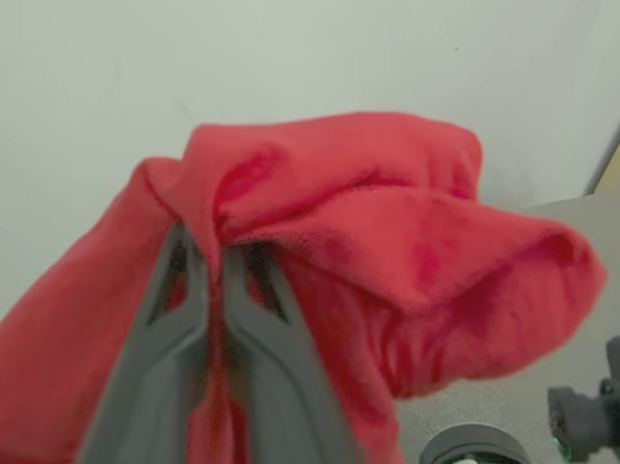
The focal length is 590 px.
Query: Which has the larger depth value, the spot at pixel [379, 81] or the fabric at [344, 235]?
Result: The spot at pixel [379, 81].
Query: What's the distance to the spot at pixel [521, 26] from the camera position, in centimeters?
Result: 116.7cm.
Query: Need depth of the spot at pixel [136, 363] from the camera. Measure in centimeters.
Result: 7.4cm.
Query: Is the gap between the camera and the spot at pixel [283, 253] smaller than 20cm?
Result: Yes.
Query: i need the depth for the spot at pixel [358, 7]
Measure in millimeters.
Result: 864mm.
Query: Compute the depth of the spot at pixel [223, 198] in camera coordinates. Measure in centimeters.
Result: 9.6cm.
